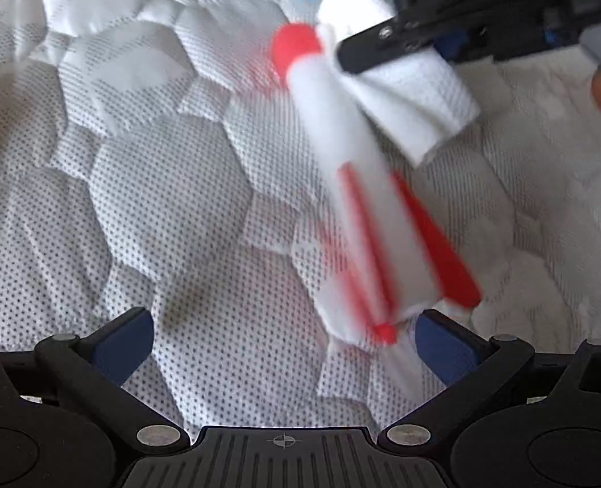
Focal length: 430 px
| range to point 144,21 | 19.8 centimetres |
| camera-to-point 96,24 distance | 18.9 centimetres |
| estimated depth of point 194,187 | 17.7 centimetres |
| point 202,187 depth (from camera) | 17.8 centimetres |
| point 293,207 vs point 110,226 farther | point 293,207 |
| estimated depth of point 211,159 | 18.3 centimetres |
